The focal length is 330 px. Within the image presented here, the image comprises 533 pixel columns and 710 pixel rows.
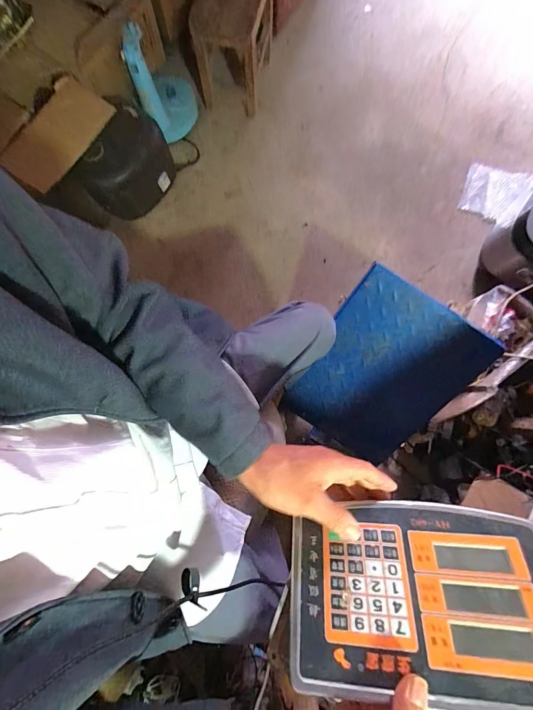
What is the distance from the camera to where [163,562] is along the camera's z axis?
0.40m

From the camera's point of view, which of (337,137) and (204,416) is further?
(337,137)

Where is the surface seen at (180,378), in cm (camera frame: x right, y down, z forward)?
(-8.3, 2.3, 32.2)

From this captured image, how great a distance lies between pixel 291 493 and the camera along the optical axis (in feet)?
0.98

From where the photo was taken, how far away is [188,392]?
1.046 feet

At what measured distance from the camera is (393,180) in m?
1.15

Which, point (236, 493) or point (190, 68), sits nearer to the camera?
point (236, 493)

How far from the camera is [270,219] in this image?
3.599 feet

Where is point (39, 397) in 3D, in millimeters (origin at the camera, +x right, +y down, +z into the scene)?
(-167, 31, 243)

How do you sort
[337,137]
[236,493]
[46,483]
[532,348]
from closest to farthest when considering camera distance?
[46,483], [236,493], [532,348], [337,137]

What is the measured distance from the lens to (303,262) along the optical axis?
1.07 m

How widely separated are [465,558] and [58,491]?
355 millimetres

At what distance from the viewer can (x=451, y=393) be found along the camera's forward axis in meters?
0.81

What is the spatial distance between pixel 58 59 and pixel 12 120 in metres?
0.20

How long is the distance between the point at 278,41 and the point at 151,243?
101.6 centimetres

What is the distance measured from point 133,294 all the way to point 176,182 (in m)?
0.95

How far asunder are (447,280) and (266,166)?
732 mm

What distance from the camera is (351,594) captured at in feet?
0.99

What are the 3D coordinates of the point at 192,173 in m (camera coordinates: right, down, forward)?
(-0.250, -0.614, 1.119)

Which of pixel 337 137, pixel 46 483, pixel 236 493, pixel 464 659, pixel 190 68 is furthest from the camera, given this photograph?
pixel 337 137

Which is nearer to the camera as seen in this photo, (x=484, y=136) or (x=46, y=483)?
(x=46, y=483)

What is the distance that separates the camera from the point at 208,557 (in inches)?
17.66

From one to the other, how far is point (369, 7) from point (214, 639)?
6.693 feet
